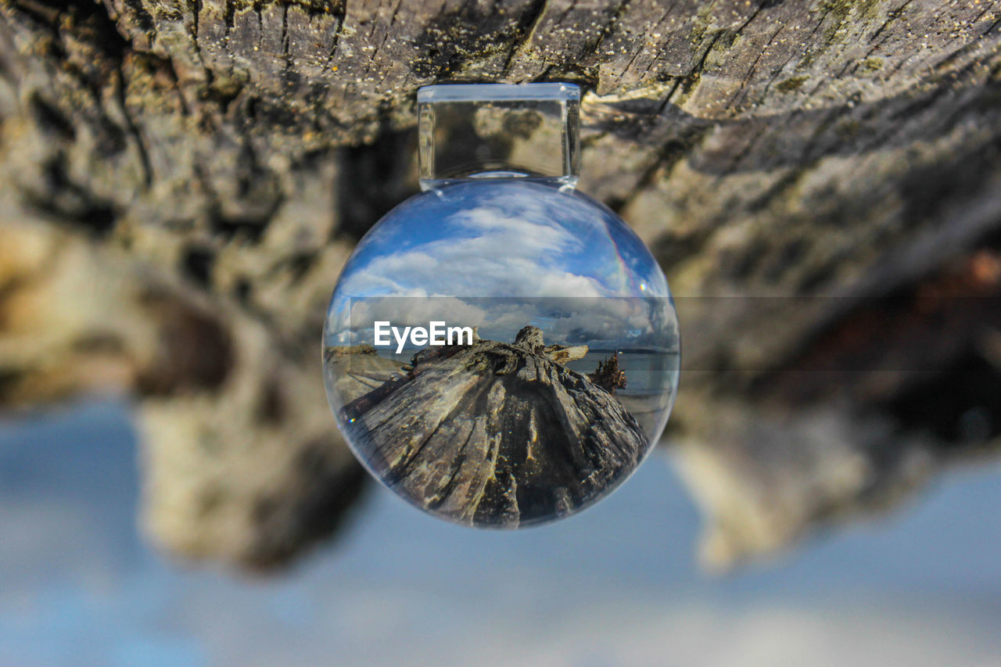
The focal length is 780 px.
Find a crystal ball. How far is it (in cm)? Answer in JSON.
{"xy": [500, 353], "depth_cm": 17.0}
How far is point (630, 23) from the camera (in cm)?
19.1
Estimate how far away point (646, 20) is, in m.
0.191
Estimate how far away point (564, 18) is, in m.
0.189
